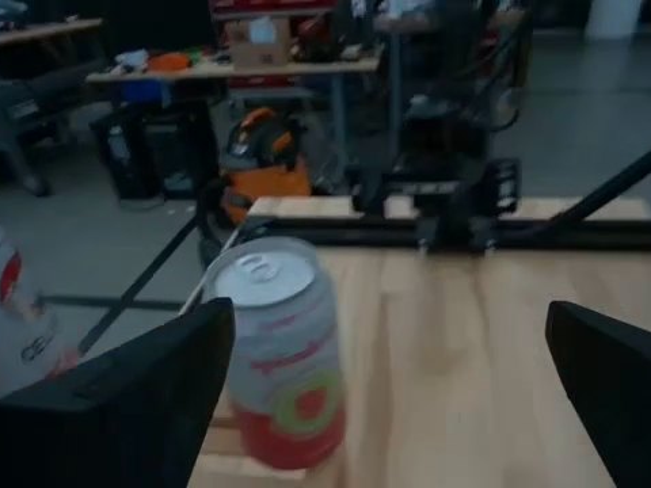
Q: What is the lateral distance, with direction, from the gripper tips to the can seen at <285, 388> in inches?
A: 1.8 inches left
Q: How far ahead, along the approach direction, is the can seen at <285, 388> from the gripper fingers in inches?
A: 3.0 inches
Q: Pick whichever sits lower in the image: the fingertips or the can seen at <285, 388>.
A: The can seen at <285, 388>
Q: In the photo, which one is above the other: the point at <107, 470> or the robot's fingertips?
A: The robot's fingertips
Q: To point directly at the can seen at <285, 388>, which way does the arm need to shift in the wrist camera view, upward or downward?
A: Down
